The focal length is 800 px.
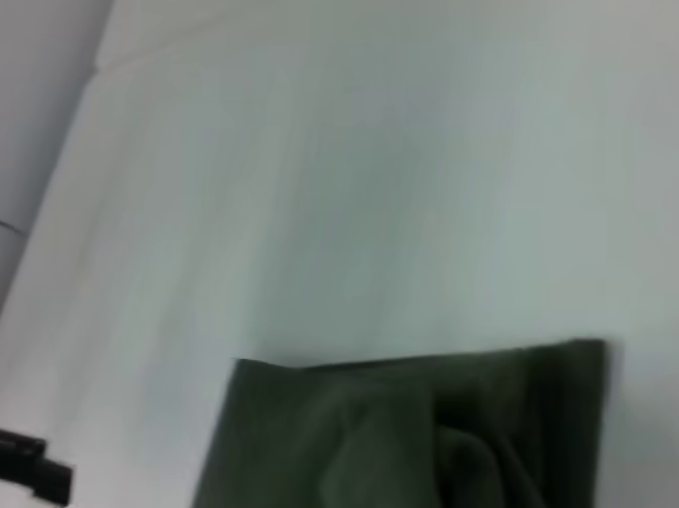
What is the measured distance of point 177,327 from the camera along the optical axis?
59.9 cm

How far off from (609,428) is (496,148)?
6.44 inches

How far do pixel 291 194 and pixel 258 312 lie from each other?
8.4cm

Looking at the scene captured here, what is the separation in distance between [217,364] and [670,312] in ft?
1.038

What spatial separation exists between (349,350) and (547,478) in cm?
15.0

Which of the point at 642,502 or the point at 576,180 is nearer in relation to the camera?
the point at 642,502

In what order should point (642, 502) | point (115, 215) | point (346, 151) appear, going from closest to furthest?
point (642, 502) < point (346, 151) < point (115, 215)

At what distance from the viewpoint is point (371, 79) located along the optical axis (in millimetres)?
523

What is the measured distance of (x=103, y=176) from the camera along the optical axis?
2.718 ft

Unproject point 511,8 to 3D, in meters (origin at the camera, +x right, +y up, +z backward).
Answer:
(0.095, 0.135, -0.446)

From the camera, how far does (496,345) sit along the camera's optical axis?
367 millimetres

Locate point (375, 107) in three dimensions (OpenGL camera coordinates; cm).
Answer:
(2.3, 9.3, -50.9)

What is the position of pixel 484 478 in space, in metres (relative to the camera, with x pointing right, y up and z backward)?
(0.053, -0.082, -0.289)

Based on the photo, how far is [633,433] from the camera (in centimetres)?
30.3

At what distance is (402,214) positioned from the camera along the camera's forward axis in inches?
17.80

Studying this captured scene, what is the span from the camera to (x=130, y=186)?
0.766 meters

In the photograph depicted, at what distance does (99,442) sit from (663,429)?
461mm

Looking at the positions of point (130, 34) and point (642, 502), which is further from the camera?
point (130, 34)

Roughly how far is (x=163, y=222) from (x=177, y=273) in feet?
0.238

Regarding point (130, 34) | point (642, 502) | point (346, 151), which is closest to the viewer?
point (642, 502)

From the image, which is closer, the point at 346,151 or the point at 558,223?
the point at 558,223

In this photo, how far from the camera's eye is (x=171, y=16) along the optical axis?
32.93 inches

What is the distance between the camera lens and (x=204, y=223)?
24.70 inches
